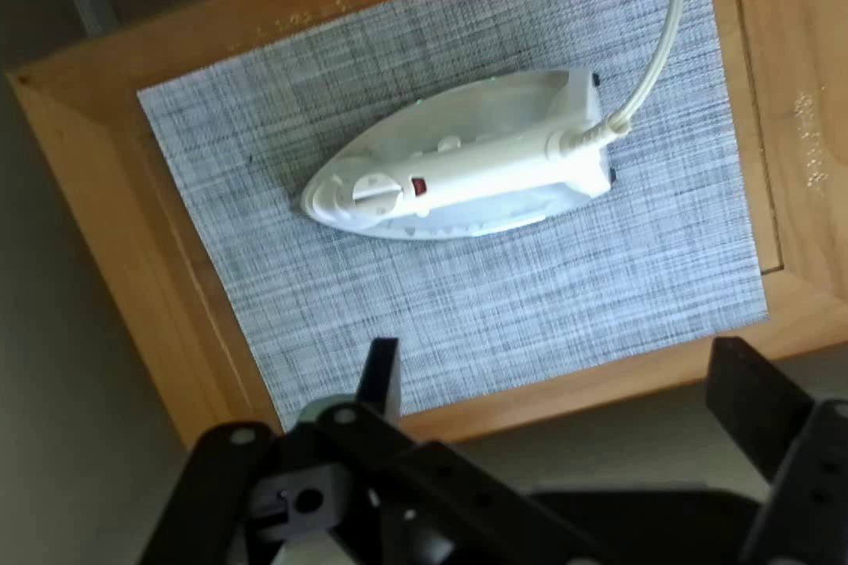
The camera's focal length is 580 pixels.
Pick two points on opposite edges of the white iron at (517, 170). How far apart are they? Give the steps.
Physical span ≈ 10.8 cm
Opposite edges: (482, 81), (537, 220)
Span in the image = √((537 - 482)² + (220 - 81)²) = 149 px
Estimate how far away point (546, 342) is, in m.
0.502
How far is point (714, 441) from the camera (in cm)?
52.8
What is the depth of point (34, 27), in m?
0.827
